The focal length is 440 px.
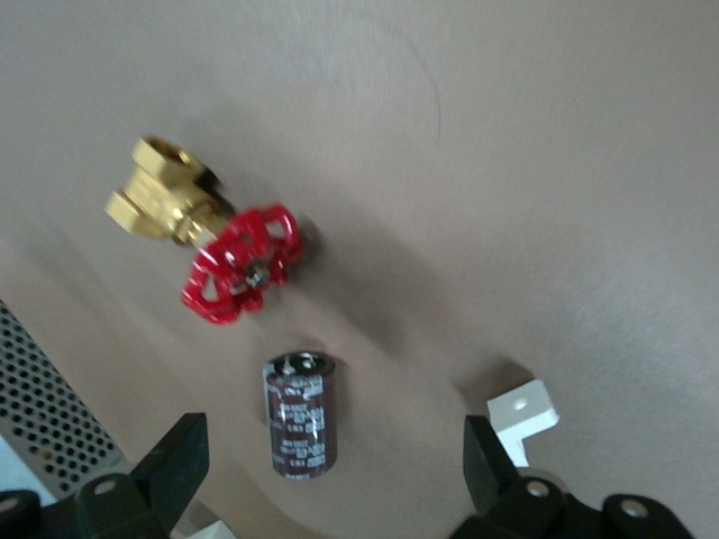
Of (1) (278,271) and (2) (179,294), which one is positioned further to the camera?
(2) (179,294)

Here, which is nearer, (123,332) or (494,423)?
(494,423)

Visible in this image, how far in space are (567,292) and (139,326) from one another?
19.3 centimetres

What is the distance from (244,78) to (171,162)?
0.149 ft

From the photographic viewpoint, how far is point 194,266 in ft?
0.47

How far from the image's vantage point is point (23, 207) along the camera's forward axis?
199mm

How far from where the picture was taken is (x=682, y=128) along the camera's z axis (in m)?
0.16

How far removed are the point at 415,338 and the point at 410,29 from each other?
0.405ft

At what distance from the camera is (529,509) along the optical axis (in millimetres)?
97

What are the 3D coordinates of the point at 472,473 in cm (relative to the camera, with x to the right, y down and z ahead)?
(3.5, 6.3, 13.8)

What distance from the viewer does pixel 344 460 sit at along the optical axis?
21.0cm

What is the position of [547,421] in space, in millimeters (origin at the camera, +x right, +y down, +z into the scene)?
(70, 56, 165)

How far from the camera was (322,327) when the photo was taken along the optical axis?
19.5 centimetres

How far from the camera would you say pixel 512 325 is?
18.4cm

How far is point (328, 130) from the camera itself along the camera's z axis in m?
0.17

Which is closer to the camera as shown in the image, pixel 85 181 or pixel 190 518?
pixel 85 181

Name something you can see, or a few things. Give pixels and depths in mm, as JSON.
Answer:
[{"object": "red-handled brass valve", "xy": [242, 264], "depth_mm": 148}]

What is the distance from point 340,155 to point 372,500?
0.540ft
